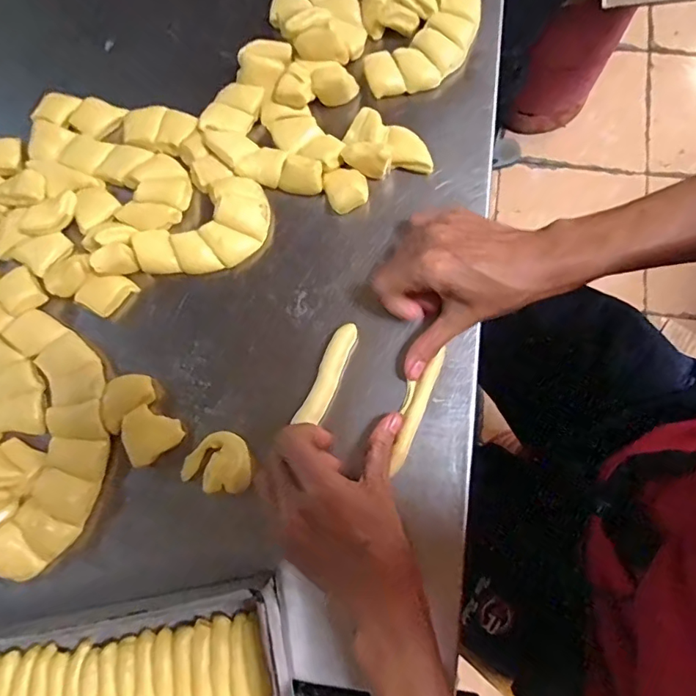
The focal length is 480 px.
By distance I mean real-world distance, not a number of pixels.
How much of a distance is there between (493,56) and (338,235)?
233 mm

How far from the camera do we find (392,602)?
30.6 cm

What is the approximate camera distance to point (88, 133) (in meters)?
0.453

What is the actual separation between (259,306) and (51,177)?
0.731 feet

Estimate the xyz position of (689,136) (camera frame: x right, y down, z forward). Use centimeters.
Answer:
(93.7, -58.1, 127.9)

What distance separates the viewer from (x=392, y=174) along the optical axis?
43.5 centimetres

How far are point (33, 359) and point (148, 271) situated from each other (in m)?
0.114

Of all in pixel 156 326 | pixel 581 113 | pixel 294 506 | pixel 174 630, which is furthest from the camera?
pixel 581 113

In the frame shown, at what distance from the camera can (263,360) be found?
40.4 cm

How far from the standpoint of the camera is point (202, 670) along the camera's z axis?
0.344 m

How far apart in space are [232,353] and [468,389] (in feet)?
0.643

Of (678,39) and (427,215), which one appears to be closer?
(427,215)

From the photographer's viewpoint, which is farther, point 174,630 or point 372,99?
point 372,99

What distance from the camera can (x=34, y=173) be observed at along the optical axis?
0.439 metres

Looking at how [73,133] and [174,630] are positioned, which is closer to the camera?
[174,630]

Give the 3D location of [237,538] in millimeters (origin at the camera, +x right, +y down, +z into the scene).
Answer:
(-84, 145, 376)

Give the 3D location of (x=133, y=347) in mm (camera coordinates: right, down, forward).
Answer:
(-180, -1, 417)

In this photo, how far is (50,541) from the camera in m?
0.373

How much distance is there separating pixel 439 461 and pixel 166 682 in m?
0.245

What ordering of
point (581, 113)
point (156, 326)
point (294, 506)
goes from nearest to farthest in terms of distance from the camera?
point (294, 506), point (156, 326), point (581, 113)

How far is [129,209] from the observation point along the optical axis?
0.428 m

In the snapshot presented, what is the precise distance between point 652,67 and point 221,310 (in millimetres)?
1544

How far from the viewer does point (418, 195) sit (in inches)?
16.79
